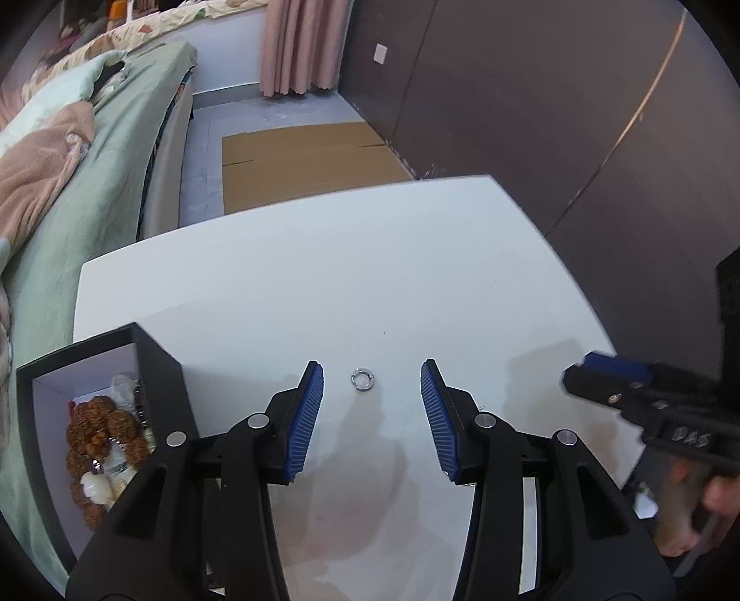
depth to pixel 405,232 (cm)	23
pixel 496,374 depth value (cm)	18
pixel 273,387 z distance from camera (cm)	15
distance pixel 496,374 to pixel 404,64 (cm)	114
